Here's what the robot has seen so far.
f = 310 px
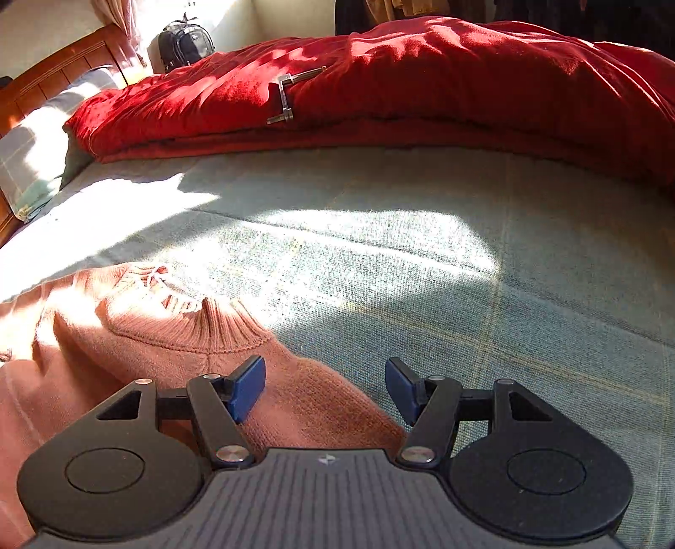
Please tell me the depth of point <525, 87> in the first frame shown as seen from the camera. 0.224 meters or so.
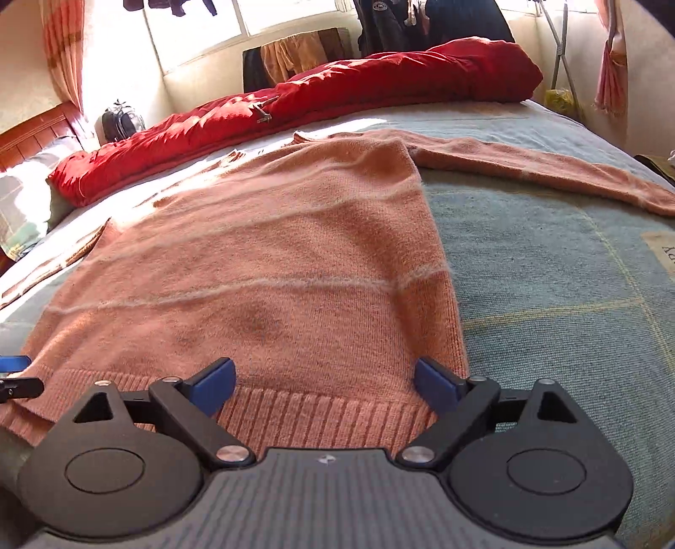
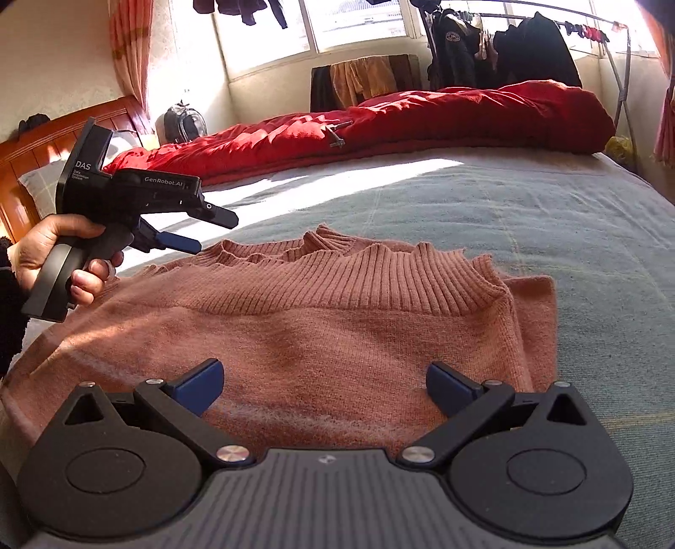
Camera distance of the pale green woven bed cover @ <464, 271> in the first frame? It's 0.202 meters away.
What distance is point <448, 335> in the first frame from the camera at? 0.176 meters from the camera.
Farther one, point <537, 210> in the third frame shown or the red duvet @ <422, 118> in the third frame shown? The more distant is the red duvet @ <422, 118> in the third frame shown.
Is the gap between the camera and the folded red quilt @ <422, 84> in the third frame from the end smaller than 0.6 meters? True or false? true
